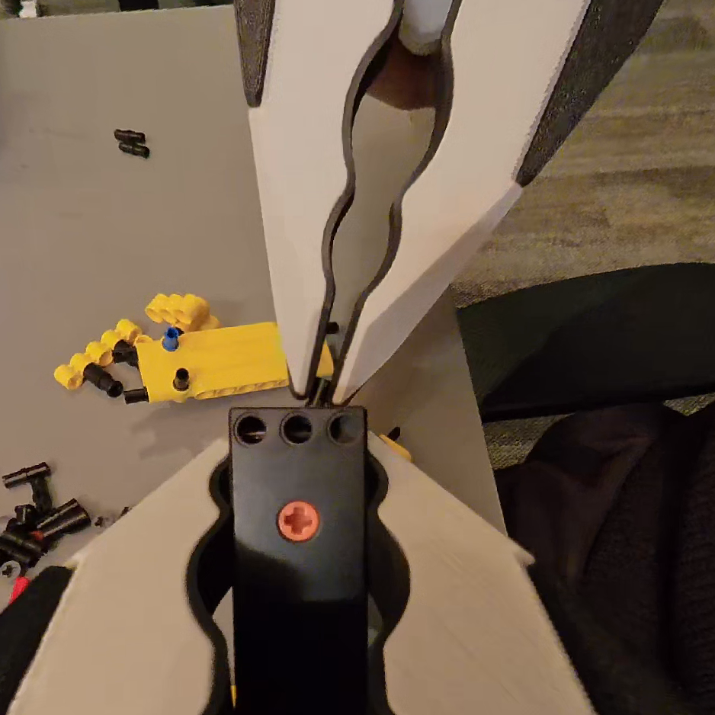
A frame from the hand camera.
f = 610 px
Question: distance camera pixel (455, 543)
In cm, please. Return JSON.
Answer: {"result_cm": 9.6}

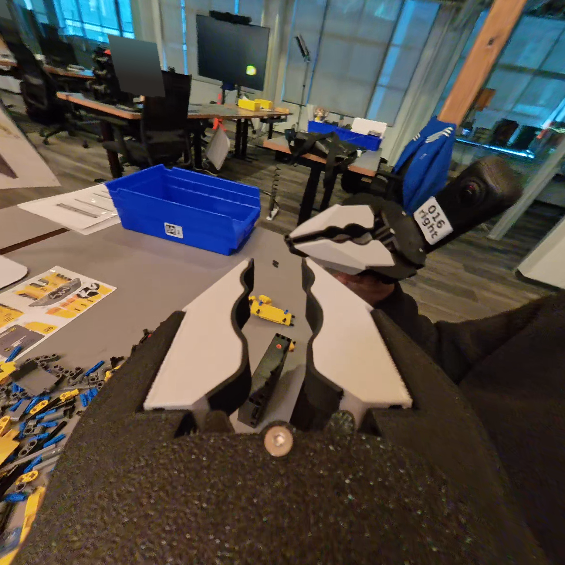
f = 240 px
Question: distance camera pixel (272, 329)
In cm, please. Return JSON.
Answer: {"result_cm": 41.9}

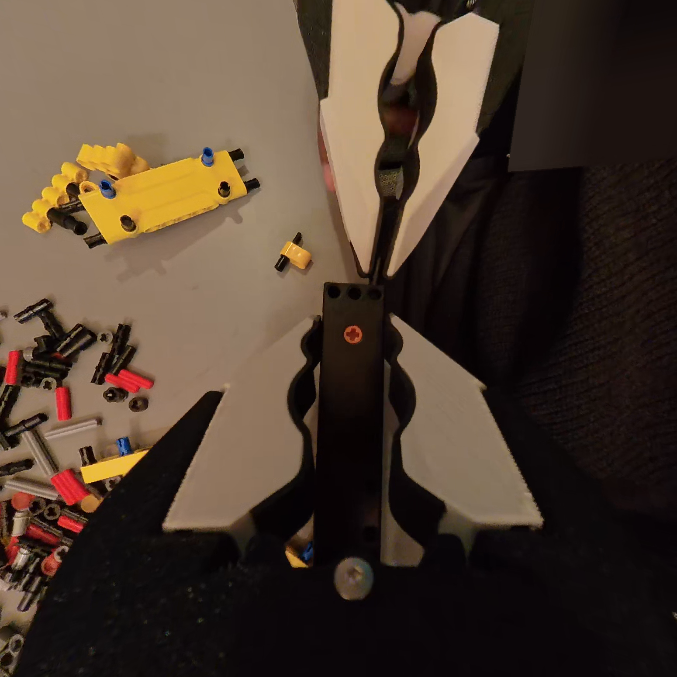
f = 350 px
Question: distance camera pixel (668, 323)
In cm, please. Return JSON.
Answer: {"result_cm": 16.8}

